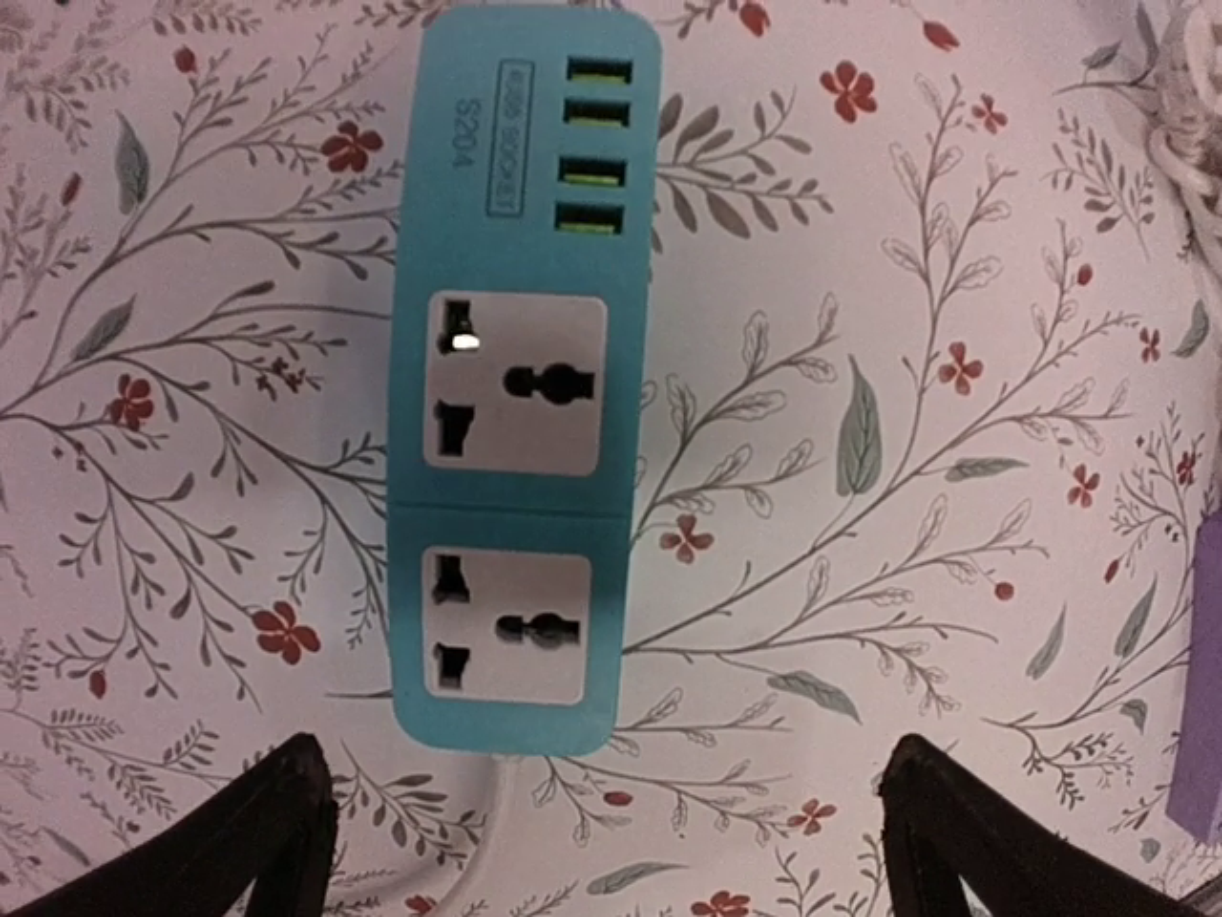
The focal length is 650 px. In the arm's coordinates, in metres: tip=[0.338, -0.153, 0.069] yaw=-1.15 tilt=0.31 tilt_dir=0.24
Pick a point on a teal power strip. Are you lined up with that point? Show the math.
Teal power strip: pixel (531, 144)
Spot straight below the gripper: (596, 679)
Error right in the image ≈ -0.013 m
Error up in the image ≈ 0.106 m
Image right, in the arm's axes = (cos(yaw), sin(yaw)) = (cos(-1.15), sin(-1.15)) = (0.408, -0.913)
Image up, in the arm's axes = (-sin(yaw), cos(yaw)) = (0.913, 0.408)
Move = error right · image right + error up · image up = -0.013 · (0.408, -0.913) + 0.106 · (0.913, 0.408) = (0.091, 0.055) m
Target = tip + move = (0.338, -0.153) + (0.091, 0.055) = (0.429, -0.098) m
Distance to move = √(0.091² + 0.055²) = 0.106 m
Lined up (within 0.02 m)? 0.106 ≥ 0.02, so no
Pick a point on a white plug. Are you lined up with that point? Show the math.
White plug: pixel (516, 371)
Spot straight below the gripper: (596, 679)
Error right in the image ≈ -0.015 m
Error up in the image ≈ 0.062 m
Image right, in the arm's axes = (cos(yaw), sin(yaw)) = (cos(-1.15), sin(-1.15)) = (0.408, -0.913)
Image up, in the arm's axes = (-sin(yaw), cos(yaw)) = (0.913, 0.408)
Move = error right · image right + error up · image up = -0.015 · (0.408, -0.913) + 0.062 · (0.913, 0.408) = (0.050, 0.039) m
Target = tip + move = (0.338, -0.153) + (0.050, 0.039) = (0.388, -0.114) m
Distance to move = √(0.050² + 0.039²) = 0.063 m
Lined up (within 0.02 m)? 0.063 ≥ 0.02, so no
